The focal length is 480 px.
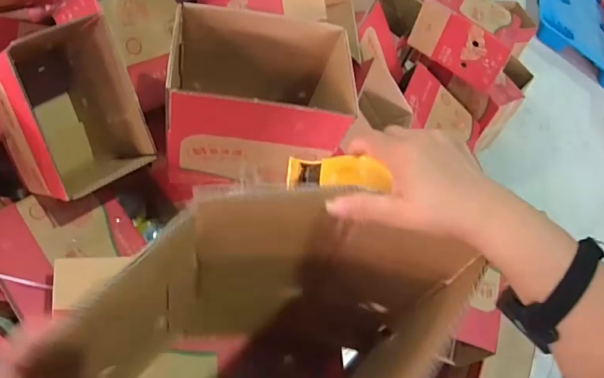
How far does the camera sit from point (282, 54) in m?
0.792

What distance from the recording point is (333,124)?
2.238ft

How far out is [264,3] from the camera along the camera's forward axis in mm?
910

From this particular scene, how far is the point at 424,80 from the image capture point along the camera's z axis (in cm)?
138.3

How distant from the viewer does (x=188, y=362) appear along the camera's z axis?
0.619m

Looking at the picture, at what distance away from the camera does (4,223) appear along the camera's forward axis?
755 mm

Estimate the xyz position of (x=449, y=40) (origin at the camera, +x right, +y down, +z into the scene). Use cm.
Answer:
(45.7, -42.6, 133.0)

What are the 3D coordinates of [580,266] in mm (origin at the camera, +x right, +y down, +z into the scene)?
(210, 52, 306)

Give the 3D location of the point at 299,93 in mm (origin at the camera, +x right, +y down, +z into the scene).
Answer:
(-1, -180, 906)

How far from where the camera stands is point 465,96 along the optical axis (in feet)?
4.825

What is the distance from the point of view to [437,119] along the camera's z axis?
1.375m

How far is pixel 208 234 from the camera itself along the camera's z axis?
1.276 ft
